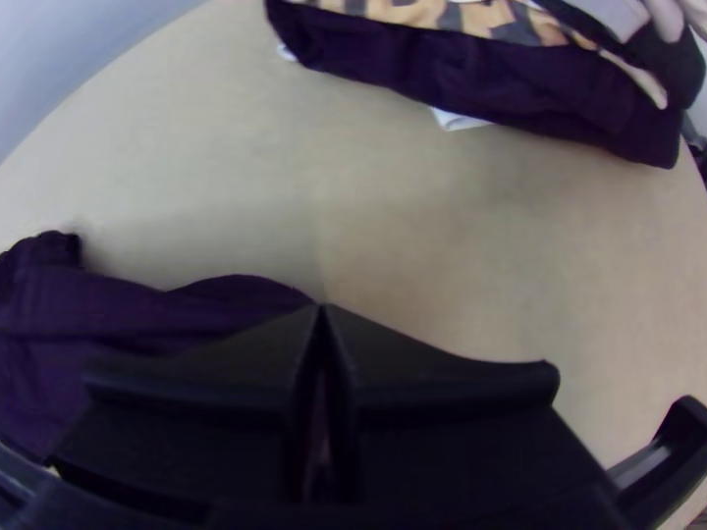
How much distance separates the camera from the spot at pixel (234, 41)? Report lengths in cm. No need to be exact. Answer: 25
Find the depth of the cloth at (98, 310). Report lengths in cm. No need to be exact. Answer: 19
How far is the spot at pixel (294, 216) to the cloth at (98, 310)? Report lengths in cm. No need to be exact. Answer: 16
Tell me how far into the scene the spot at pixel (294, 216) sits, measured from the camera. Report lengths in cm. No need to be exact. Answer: 22
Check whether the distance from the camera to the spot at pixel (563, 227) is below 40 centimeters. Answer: yep
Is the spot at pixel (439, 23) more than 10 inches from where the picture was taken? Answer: nope
